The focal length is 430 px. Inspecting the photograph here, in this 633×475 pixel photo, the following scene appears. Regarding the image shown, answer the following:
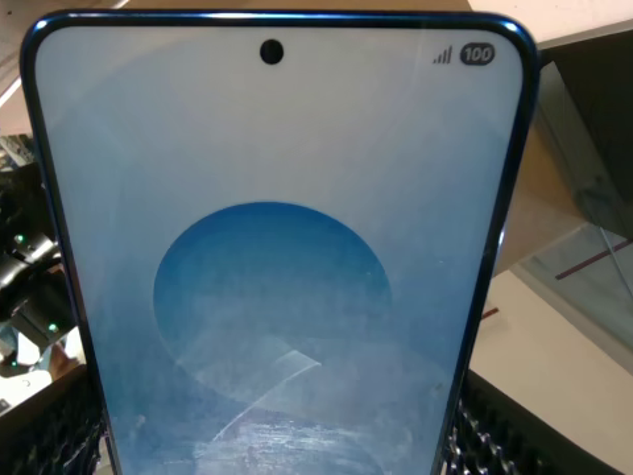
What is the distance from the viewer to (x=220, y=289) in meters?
0.075

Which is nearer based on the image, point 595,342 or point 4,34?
point 4,34

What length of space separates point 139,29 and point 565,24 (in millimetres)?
747

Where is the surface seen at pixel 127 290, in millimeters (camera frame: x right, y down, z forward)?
(-34, 10, 74)

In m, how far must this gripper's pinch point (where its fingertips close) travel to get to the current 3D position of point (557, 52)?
0.904

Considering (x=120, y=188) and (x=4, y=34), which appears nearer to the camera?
(x=120, y=188)

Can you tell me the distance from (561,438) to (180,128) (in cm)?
7.4

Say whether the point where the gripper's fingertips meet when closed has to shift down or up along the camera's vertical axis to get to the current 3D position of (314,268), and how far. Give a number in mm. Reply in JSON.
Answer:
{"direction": "up", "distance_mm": 28}

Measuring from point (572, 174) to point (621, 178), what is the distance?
93 millimetres

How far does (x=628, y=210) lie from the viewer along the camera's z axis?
95.5cm

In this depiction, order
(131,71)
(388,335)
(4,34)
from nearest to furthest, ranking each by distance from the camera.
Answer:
(131,71) < (388,335) < (4,34)

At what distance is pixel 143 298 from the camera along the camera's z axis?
0.075 meters

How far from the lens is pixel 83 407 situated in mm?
80

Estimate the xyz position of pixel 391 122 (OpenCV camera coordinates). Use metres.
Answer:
(0.011, -0.017, 0.066)

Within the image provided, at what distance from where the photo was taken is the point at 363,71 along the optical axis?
2.46 inches

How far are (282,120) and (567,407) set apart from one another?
295.3cm

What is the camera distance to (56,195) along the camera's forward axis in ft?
0.221

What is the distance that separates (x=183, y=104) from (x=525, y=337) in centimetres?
313.3

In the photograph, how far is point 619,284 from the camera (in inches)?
102.22

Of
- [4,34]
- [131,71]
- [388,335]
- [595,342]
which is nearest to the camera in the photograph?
[131,71]

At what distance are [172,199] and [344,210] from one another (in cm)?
2.8

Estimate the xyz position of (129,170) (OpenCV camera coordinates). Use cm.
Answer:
(-3.0, -1.1, 6.6)

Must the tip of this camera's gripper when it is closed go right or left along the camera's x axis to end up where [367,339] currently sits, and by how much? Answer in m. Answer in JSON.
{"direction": "right", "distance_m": 0.019}

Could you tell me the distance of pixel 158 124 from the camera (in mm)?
64

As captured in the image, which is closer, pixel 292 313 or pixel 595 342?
pixel 292 313

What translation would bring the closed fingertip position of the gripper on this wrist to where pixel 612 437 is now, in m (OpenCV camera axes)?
(1.553, 1.014, 2.274)

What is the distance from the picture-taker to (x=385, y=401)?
0.087m
